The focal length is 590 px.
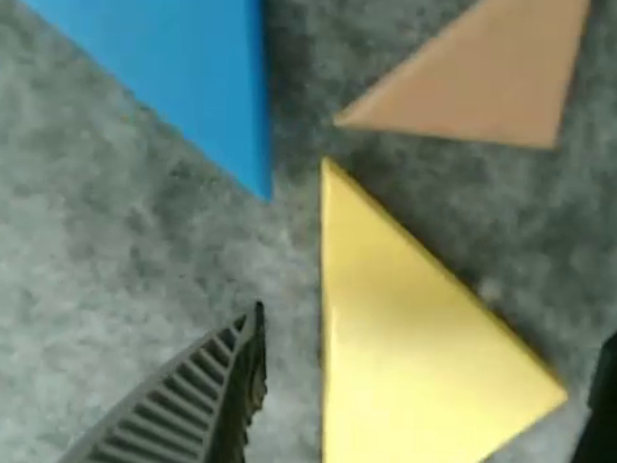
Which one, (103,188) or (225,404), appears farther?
(103,188)

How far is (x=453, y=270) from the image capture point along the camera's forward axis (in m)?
0.130

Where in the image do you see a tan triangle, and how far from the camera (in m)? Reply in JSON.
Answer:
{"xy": [487, 76], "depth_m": 0.111}

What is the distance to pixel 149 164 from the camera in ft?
0.408

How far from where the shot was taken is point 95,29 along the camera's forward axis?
107 mm

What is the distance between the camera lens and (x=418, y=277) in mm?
124

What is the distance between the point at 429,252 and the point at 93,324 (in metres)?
0.079

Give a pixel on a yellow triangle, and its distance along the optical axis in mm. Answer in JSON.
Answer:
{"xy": [410, 374], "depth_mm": 133}

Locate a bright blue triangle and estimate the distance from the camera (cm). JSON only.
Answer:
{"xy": [180, 54], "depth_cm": 10.8}

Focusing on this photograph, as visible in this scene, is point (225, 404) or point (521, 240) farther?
point (521, 240)

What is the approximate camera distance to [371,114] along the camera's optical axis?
116 millimetres

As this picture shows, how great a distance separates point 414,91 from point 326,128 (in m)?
0.019

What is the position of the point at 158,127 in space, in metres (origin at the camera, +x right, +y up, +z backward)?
(-0.030, 0.021, -0.122)

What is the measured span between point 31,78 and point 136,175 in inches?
1.04

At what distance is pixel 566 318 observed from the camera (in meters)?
0.136

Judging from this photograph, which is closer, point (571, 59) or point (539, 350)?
point (571, 59)

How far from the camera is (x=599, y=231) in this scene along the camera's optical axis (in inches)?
5.02

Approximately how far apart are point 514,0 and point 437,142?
0.029 metres

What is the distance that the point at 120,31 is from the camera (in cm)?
10.7

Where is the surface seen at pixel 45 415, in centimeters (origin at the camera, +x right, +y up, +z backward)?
(-6.5, -4.6, -14.7)
